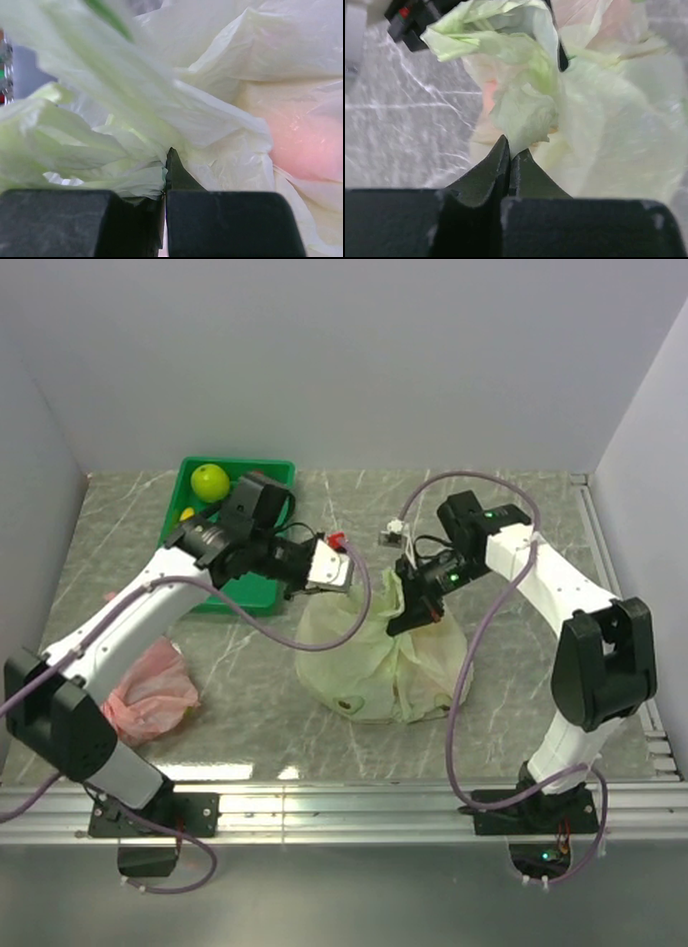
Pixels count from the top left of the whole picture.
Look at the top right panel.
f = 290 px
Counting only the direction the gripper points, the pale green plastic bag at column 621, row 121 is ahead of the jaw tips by 0.062 m.
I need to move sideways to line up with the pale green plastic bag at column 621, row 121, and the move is 0.085 m right.
